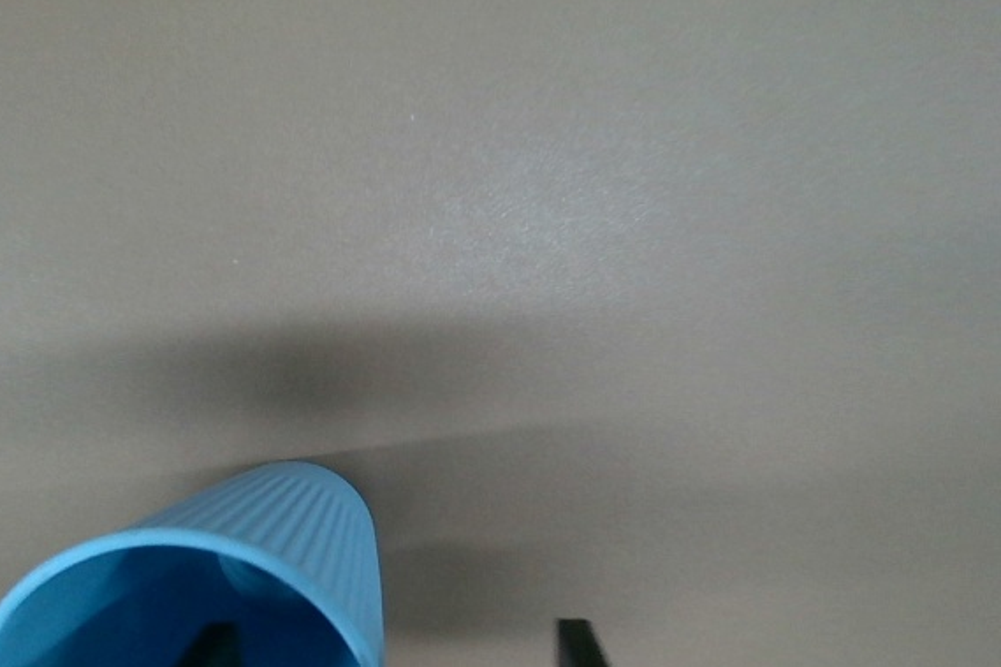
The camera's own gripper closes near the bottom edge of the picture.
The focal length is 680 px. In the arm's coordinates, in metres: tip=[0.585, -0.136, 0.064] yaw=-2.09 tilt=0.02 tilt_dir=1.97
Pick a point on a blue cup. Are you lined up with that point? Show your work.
Blue cup: at (268, 553)
Going straight down, the gripper lands at: (397, 644)
Gap right in the image ~ -0.021 m
Gap up in the image ~ 0.035 m
Image right, in the arm's axes = (cos(yaw), sin(yaw)) = (cos(-2.09), sin(-2.09)) = (-0.496, -0.868)
Image up, in the arm's axes = (-sin(yaw), cos(yaw)) = (0.868, -0.496)
Move = gap right * image right + gap up * image up = -0.021 * (-0.496, -0.868) + 0.035 * (0.868, -0.496) = (0.041, 0.001) m
Target = tip + move = (0.585, -0.136) + (0.041, 0.001) = (0.626, -0.135) m
Length of the move = sqrt(0.041**2 + 0.001**2) = 0.041 m
Lined up (within 0.02 m)? 0.041 >= 0.02, so no
